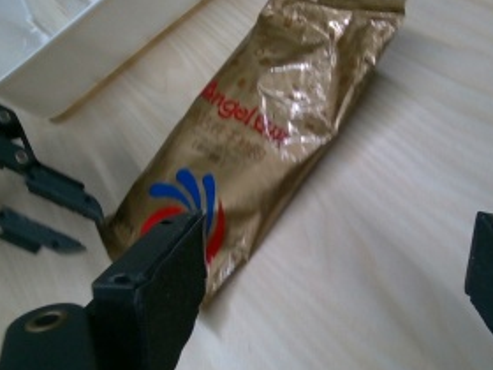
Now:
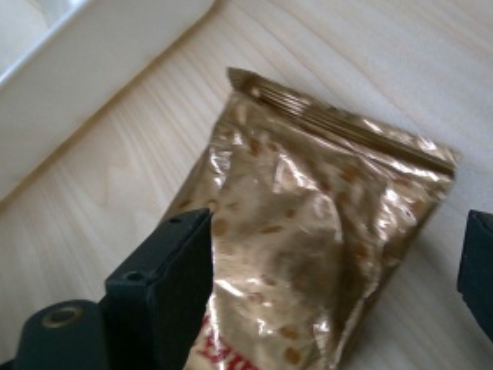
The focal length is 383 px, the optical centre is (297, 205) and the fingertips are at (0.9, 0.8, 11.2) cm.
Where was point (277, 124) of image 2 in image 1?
[303, 5]
